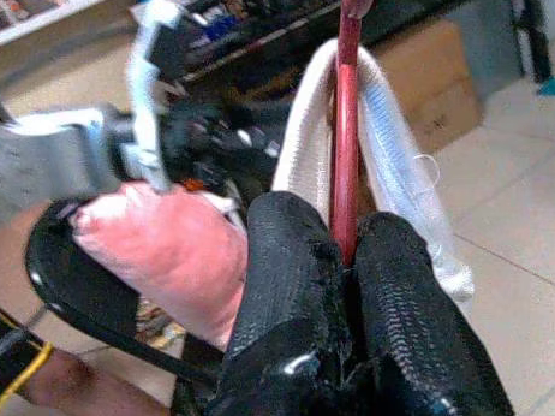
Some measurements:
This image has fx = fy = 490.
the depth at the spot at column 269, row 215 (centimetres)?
8.7
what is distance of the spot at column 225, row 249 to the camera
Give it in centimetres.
83.8
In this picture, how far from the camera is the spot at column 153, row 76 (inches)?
11.9
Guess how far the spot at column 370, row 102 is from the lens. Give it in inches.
5.1
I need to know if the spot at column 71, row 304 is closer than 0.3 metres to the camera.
no
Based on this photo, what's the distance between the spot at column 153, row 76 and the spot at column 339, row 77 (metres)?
0.213
